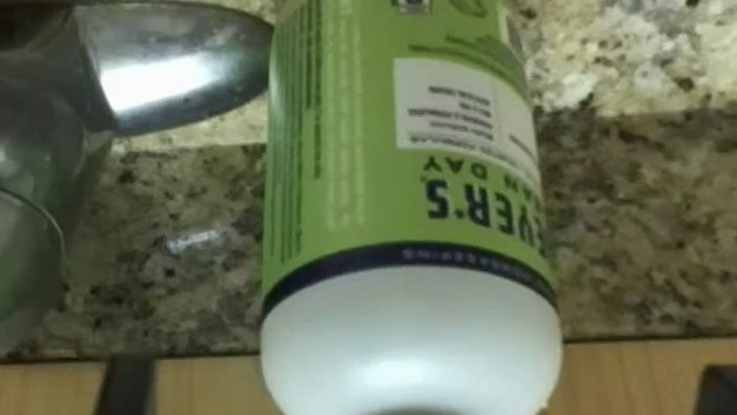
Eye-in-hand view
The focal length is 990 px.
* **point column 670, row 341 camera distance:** 0.292 m
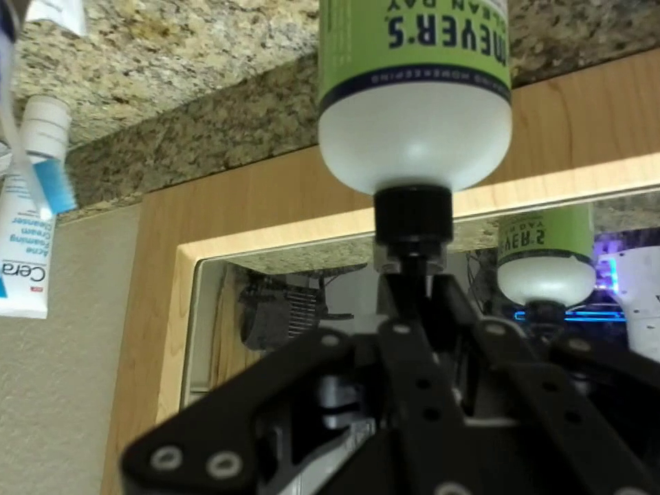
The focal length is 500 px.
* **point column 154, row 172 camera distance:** 0.456 m
